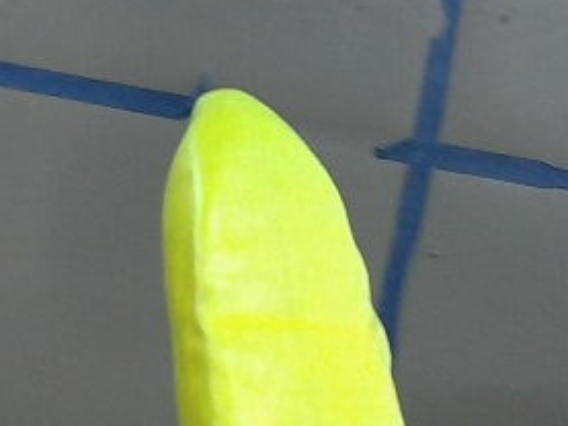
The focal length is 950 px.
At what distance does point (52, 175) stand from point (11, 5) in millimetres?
74

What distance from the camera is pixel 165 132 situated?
0.37 m

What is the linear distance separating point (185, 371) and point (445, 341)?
0.693 ft

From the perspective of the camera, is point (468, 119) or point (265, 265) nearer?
point (265, 265)

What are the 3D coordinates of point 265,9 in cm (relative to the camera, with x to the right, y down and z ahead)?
(-0.7, -8.0, 38.1)

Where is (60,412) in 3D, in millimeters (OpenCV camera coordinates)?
(-85, 76, 354)

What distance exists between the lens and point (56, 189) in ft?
1.22

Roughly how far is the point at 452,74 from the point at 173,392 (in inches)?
6.35

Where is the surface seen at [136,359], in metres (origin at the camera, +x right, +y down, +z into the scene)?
(-0.056, 0.056, 0.356)

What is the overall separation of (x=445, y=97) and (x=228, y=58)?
86 millimetres

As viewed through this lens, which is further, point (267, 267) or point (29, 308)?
point (29, 308)

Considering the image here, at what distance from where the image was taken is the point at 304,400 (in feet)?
0.49

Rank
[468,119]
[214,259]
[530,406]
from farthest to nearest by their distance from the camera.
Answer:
[468,119]
[530,406]
[214,259]

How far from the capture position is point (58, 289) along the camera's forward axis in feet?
1.19

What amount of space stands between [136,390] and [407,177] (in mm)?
131

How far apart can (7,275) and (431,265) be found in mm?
163

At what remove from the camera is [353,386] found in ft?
0.50

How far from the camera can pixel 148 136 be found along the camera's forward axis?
373mm

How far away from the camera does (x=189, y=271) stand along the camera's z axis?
0.524 ft

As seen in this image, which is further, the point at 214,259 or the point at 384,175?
the point at 384,175

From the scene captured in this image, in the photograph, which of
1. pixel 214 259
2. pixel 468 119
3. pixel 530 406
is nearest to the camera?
pixel 214 259

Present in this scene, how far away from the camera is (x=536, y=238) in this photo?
0.36 metres

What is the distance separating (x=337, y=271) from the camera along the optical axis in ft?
0.54
